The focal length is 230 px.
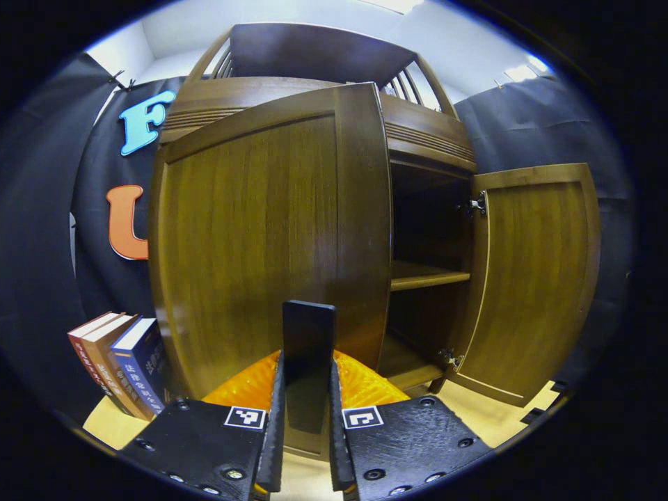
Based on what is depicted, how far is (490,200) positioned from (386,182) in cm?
31.5

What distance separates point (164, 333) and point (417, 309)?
1.824 feet

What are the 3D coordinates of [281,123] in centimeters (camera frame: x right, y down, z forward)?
(-4.1, -12.2, 15.6)

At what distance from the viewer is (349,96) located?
0.441ft

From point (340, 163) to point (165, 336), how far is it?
1.007ft

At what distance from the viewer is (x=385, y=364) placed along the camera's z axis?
482 millimetres

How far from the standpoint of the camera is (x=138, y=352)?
0.202m

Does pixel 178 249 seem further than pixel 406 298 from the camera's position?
No

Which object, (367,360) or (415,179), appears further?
(415,179)

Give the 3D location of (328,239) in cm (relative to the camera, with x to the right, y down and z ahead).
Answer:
(-0.4, -0.9, 15.3)

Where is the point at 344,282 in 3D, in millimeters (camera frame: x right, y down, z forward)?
(7, 24, 150)

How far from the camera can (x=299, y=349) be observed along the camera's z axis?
0.122 meters

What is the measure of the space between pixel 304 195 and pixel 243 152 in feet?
0.255

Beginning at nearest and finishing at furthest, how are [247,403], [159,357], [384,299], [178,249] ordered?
[247,403]
[384,299]
[178,249]
[159,357]

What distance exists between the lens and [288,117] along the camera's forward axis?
0.154 meters

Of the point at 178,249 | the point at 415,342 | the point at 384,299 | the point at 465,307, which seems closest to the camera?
the point at 384,299

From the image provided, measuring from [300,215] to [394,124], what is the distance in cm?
26.7

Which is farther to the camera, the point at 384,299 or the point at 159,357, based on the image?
the point at 159,357

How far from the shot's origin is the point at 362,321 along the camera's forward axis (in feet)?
0.491

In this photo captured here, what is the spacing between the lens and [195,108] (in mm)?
196

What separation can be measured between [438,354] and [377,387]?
47.3 centimetres

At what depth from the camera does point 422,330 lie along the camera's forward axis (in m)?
0.515

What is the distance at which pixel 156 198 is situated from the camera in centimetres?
19.1
